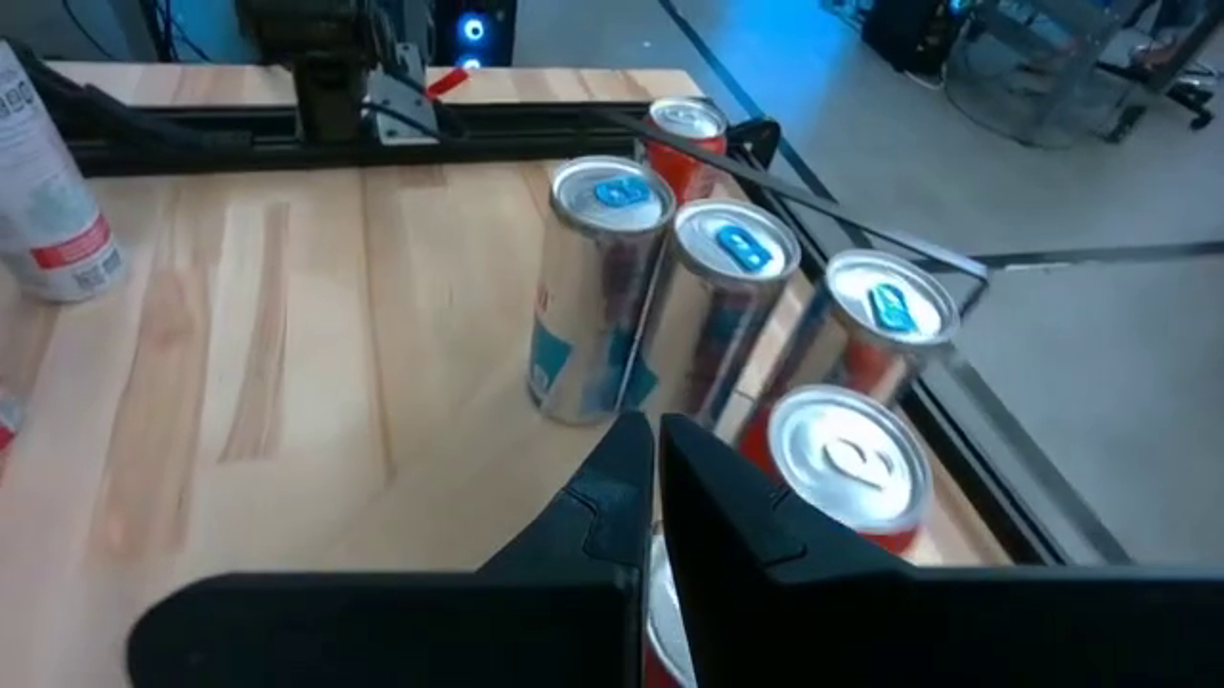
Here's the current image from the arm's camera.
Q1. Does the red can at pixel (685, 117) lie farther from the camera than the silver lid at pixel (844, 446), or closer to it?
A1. farther

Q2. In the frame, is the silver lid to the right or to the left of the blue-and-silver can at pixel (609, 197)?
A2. right

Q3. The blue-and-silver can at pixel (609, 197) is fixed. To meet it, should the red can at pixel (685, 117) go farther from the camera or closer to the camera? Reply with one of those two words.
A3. closer

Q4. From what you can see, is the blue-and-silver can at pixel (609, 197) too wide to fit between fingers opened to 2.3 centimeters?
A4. Yes

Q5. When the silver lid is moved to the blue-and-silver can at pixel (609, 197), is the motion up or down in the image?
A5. up

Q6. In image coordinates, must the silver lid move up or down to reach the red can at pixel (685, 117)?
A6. up

